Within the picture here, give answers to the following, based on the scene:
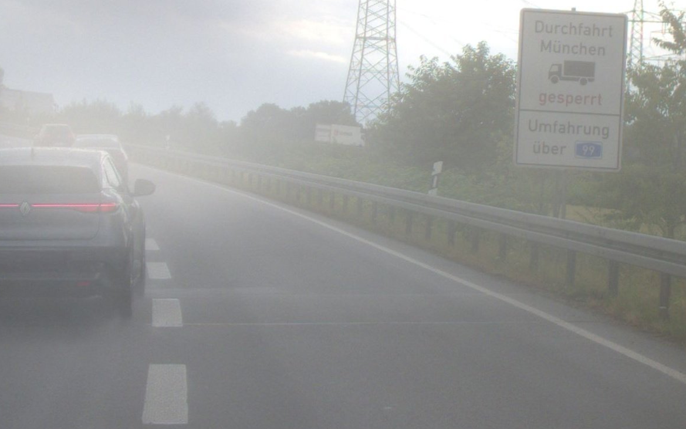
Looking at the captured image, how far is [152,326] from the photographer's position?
16609mm

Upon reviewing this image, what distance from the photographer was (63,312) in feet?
52.8

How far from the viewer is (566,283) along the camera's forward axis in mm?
22959

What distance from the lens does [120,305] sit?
53.1ft

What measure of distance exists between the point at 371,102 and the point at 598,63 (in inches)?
133

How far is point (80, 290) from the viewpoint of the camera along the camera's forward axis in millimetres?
16051

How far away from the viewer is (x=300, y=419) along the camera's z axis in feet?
37.5

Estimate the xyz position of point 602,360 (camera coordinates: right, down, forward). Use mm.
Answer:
(1912, 1062, 14840)

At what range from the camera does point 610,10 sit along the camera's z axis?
97.6 feet

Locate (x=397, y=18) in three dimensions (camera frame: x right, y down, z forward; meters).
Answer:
(0.80, -2.86, 29.42)

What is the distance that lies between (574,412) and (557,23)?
18058mm

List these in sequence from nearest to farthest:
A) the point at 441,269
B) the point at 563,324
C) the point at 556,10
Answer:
the point at 563,324, the point at 441,269, the point at 556,10

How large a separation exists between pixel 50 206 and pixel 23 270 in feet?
1.85

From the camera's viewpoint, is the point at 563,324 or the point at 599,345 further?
the point at 563,324

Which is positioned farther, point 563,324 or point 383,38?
point 383,38

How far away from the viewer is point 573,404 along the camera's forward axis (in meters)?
12.3

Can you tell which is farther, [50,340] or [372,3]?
[372,3]

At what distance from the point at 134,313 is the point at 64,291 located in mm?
578

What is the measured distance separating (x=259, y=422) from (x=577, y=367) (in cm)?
362

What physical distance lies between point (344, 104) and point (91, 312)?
541 inches

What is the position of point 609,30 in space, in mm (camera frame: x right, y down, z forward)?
(3897, -2669, 29405)

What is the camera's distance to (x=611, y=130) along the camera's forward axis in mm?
29432

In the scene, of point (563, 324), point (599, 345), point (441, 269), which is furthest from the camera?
point (441, 269)
